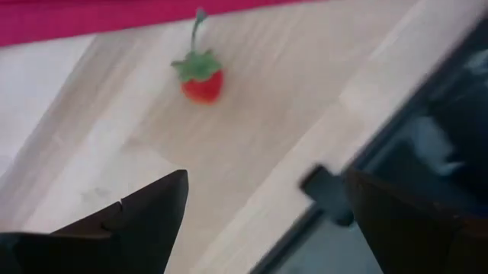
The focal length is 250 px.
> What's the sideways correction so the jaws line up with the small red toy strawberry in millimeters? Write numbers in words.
left by thirty-seven millimetres
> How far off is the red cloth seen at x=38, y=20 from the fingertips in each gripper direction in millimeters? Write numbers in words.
left by one hundred twenty-three millimetres, up by seventy-one millimetres, forward by fifty millimetres
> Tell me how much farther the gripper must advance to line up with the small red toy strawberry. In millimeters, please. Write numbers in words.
fifty millimetres
